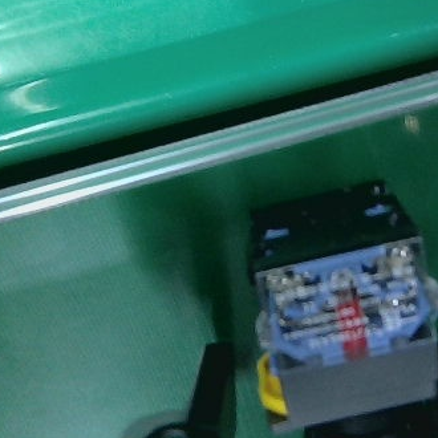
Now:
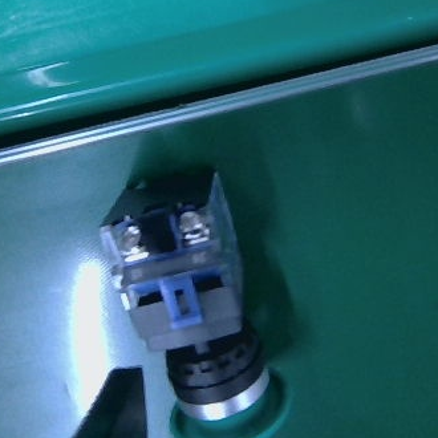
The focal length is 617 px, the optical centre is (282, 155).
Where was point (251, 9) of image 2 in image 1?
[233, 16]
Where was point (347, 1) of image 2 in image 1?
[351, 3]
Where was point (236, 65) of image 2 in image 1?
[217, 90]
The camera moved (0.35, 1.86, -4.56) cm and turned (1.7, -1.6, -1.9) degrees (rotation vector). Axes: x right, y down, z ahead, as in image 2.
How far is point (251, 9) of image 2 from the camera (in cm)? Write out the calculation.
Same point in image 1: (233, 16)
Lens distortion: small
Corrected for the turn = (233, 16) rotated by (-1.7, 1.6, 1.9) degrees = (255, 34)
Parallax in y = 34 - 9 = 25 px
Pixels from centre = 34 - 155 = -121 px
Depth = (focal length · move down - pixels from centre · move ahead) / parallax = (617 · 1.86 - (-121) · (-4.56)) / 25 = (1147.62 - 551.76) / 25 = 595.86 / 25 = 23.8 cm
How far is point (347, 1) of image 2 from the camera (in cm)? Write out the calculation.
Same point in image 1: (351, 3)
Lens distortion: small
Corrected for the turn = (351, 3) rotated by (-1.7, 1.6, 1.9) degrees = (373, 24)
Parallax in x = 373 - 347 = 26 px
Pixels from centre = 373 - 282 = 91 px
Depth = (focal length · move right - pixels from centre · move ahead) / parallax = (617 · 0.35 - 91 · (-4.56)) / 26 = (215.95 - (-414.96)) / 26 = 630.91 / 26 = 24.3 cm
